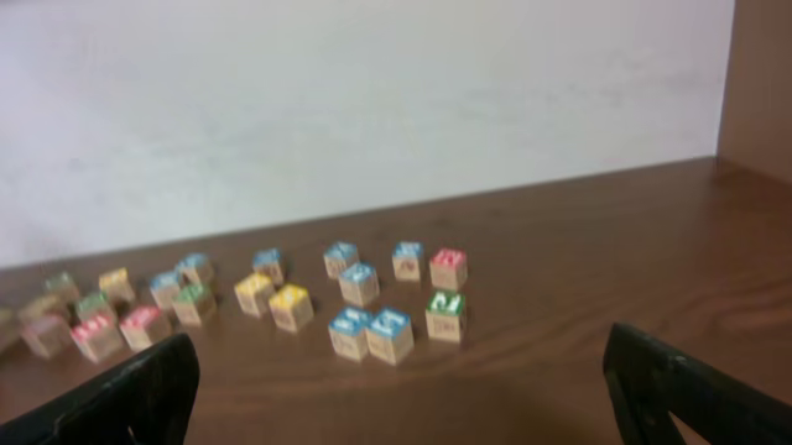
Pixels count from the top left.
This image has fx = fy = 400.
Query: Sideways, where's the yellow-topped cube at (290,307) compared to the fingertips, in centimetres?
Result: left: 10.0
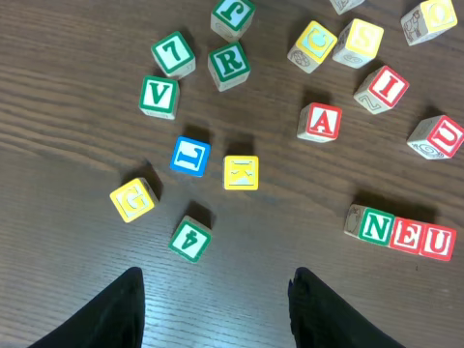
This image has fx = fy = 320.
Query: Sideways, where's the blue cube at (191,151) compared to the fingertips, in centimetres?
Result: left: 2.0
